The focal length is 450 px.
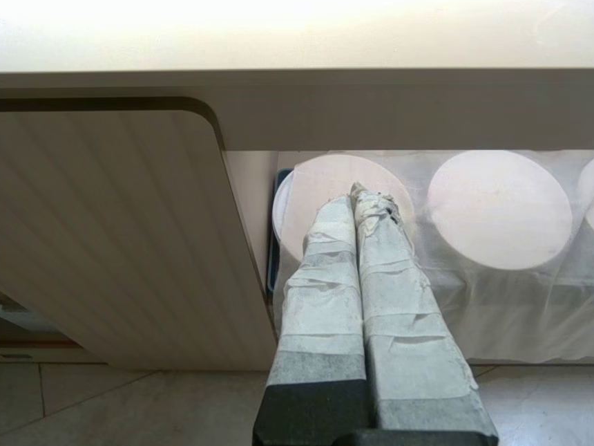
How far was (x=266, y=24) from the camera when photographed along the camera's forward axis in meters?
0.353

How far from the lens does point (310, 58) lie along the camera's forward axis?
32.9 centimetres

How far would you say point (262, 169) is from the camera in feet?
2.221

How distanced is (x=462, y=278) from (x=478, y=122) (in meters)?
0.395

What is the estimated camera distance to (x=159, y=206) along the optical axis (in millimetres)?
477

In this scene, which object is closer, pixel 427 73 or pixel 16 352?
pixel 427 73

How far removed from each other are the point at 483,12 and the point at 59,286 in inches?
25.65

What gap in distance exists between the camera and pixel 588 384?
1.024 m

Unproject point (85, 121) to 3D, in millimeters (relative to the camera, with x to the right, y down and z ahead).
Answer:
(-175, -84, 374)

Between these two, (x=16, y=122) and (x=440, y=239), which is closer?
(x=16, y=122)

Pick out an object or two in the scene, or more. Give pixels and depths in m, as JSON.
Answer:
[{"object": "closed door", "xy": [81, 235], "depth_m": 0.533}, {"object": "thin cloth", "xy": [498, 209], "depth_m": 0.741}]

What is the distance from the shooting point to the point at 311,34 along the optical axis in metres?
0.344

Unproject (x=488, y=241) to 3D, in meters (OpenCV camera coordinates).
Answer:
(0.316, 0.031, 0.711)

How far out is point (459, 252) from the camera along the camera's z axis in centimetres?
70.7

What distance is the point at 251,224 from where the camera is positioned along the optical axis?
57.1 cm

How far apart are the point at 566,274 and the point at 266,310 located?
49.8cm

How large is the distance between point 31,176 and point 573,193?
2.643ft

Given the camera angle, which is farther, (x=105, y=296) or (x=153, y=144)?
(x=105, y=296)
